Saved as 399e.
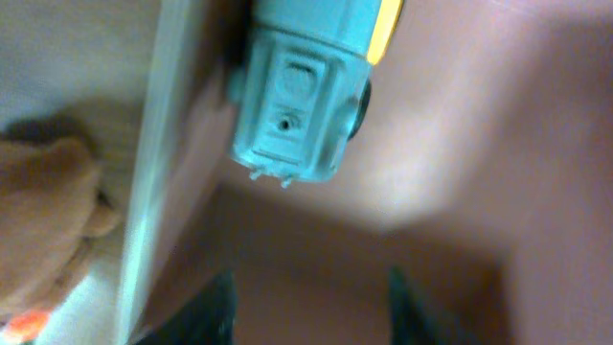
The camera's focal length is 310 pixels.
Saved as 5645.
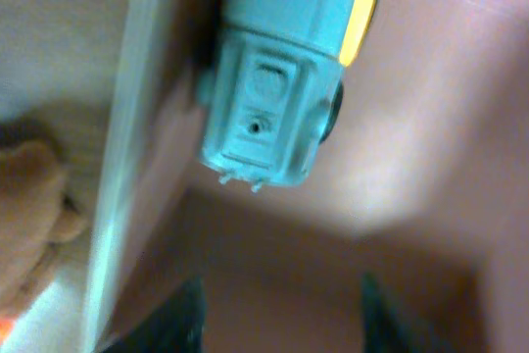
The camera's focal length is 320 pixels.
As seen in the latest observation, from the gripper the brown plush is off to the left.
